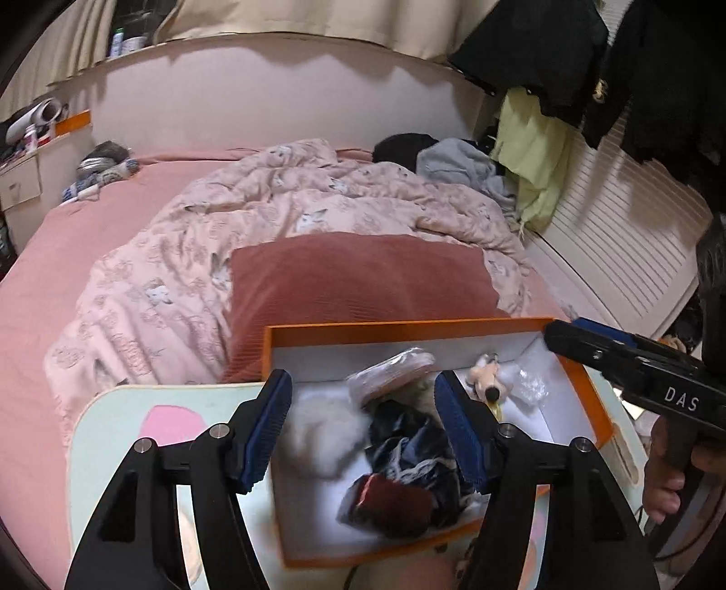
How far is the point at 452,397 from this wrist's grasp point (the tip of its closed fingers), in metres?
0.049

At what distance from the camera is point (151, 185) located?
0.714 metres

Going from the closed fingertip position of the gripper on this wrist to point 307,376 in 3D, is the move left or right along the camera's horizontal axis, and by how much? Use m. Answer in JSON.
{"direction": "left", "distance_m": 0.037}

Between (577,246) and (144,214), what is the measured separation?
1.313 meters

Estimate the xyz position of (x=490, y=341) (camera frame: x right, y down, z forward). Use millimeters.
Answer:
(108, 31, 213)

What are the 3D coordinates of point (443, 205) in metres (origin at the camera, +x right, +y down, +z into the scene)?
(0.274, -0.331, 0.865)

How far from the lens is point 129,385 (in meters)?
0.160

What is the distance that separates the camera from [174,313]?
31.3 centimetres

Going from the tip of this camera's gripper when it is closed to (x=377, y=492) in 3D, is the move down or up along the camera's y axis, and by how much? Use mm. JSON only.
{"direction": "down", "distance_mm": 49}

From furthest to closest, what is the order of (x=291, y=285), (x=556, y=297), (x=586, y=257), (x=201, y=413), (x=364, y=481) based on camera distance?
(x=556, y=297), (x=586, y=257), (x=291, y=285), (x=201, y=413), (x=364, y=481)

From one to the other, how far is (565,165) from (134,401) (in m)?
1.141

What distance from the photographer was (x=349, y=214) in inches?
19.04

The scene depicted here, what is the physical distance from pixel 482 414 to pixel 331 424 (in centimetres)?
10.2

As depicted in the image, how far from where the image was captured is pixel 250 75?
75.9 cm

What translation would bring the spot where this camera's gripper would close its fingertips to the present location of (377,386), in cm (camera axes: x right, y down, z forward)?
(1.1, 1.6, 3.7)

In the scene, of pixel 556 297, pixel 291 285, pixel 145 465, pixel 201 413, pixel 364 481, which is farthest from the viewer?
pixel 556 297

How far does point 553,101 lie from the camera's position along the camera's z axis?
1.547 ft

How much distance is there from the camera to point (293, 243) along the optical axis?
320mm

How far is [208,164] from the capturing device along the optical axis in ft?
2.883

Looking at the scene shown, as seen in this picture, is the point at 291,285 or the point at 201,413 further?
the point at 291,285

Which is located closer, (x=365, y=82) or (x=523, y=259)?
(x=523, y=259)

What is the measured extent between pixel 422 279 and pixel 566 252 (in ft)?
2.501

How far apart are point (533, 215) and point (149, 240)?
1.061m

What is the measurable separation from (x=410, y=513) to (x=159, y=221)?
2.160 feet

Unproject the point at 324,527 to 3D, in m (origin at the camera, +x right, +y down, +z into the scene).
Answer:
(-0.022, 0.134, 0.128)

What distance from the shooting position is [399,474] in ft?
0.437

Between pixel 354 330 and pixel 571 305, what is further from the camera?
pixel 571 305
